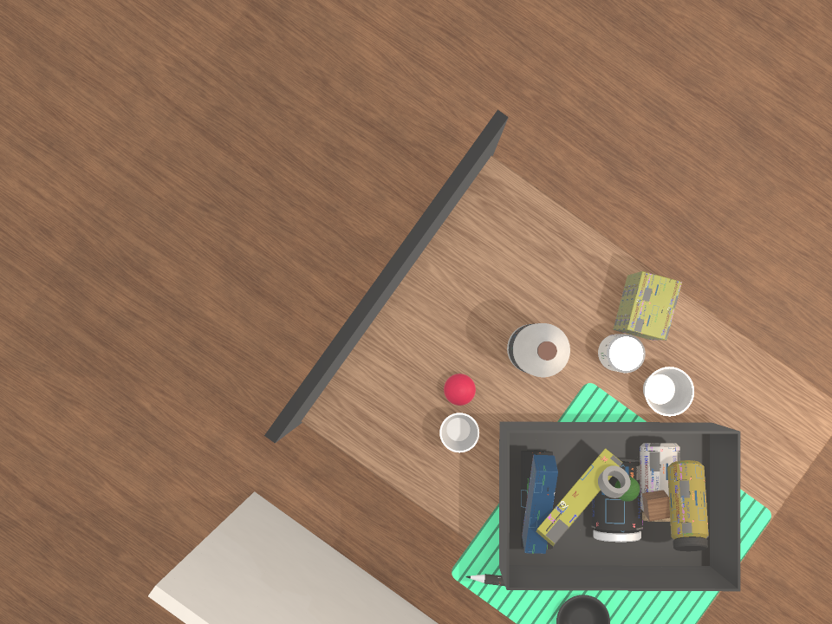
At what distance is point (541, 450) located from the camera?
96.57 inches

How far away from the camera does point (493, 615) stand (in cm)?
324.3

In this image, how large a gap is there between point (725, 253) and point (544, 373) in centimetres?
118.9

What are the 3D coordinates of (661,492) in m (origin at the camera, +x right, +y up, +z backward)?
(0.413, -0.304, -2.306)

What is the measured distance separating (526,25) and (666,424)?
1.24 meters

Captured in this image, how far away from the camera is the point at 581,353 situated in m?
2.46

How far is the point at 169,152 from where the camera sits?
3263 millimetres

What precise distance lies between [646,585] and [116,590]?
1.49m

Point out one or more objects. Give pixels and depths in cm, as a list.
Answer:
- box [539, 502]: 230.2 cm
- jar [687, 505]: 224.0 cm

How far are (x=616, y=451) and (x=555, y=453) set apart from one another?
4.27 inches

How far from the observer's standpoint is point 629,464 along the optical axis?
2369 millimetres

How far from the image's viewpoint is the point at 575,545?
8.038 feet

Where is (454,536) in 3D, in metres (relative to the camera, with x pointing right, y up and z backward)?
(0.091, -0.532, -3.247)

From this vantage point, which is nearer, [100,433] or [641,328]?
[641,328]

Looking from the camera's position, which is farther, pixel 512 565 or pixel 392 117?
pixel 392 117

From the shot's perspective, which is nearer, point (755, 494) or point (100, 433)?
point (755, 494)

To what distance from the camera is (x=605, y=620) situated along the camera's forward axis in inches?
95.75

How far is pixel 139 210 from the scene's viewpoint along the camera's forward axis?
3261mm
